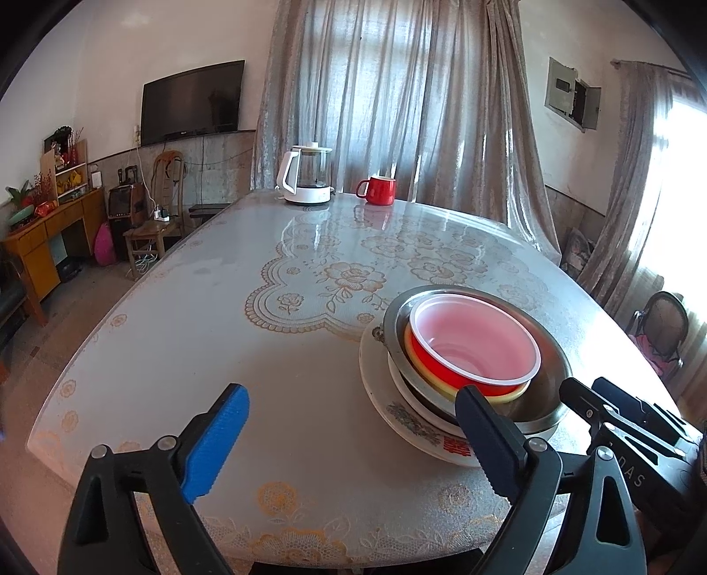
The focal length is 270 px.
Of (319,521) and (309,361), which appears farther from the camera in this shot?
(309,361)

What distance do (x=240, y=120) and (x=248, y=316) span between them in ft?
6.615

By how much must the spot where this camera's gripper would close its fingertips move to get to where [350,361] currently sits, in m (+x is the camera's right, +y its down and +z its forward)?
(-0.001, 0.015, 0.127)

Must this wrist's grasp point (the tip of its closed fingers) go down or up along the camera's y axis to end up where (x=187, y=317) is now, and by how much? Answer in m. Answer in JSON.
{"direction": "up", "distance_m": 0.025}

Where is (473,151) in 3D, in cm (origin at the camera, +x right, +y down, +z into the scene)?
(86.0, -112.1, 154.0)

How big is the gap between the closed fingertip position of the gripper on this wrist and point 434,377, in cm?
6.1

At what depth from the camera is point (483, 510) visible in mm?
140

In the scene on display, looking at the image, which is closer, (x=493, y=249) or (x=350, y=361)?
(x=350, y=361)

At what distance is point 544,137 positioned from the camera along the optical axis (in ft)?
5.169

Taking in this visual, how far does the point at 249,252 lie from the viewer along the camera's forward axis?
1.401 feet

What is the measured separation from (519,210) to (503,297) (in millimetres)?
1703

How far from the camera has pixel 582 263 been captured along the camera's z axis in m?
1.859

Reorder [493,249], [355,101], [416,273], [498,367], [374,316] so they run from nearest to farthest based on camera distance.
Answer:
[498,367] < [374,316] < [416,273] < [493,249] < [355,101]

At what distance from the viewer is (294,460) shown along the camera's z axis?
0.169 metres

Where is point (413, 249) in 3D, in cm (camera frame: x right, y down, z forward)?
(12.4, -11.9, 52.3)

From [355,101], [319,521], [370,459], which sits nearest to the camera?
[319,521]

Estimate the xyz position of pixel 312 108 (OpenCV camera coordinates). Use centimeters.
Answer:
(-27.1, -139.8, 149.6)

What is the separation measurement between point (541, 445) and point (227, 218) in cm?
67.5

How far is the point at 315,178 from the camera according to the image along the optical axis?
2.226ft

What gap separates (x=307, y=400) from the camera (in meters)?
0.214

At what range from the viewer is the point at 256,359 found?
24.3cm

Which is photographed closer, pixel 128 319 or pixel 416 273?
pixel 128 319

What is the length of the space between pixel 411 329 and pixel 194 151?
7.686 feet

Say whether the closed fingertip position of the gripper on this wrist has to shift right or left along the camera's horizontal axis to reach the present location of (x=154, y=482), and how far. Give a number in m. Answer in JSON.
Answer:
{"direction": "left", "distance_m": 0.049}

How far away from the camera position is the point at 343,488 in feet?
0.512

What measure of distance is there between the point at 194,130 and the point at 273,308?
7.145 ft

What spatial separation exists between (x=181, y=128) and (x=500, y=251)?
7.689 ft
